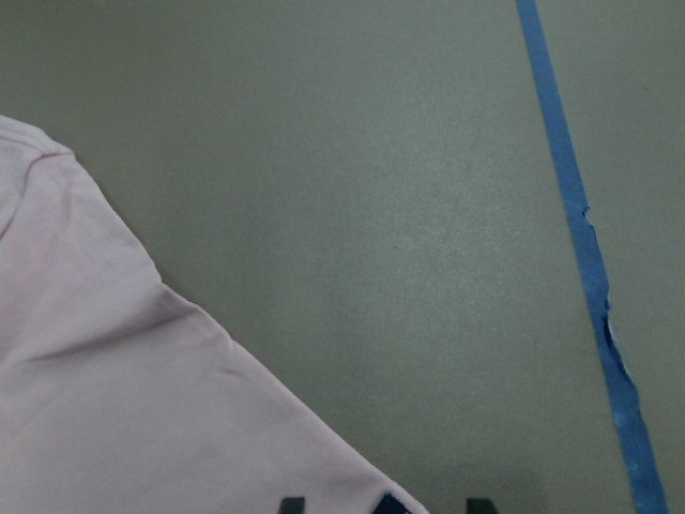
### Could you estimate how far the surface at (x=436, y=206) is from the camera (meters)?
0.209 meters

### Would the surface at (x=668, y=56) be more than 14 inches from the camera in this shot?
no

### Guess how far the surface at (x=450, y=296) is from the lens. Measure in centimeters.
19.0 centimeters

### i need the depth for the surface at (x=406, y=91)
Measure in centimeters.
23.9 centimeters

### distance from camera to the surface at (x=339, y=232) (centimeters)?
20.5 centimeters

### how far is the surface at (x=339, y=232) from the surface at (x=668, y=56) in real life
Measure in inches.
7.5 inches

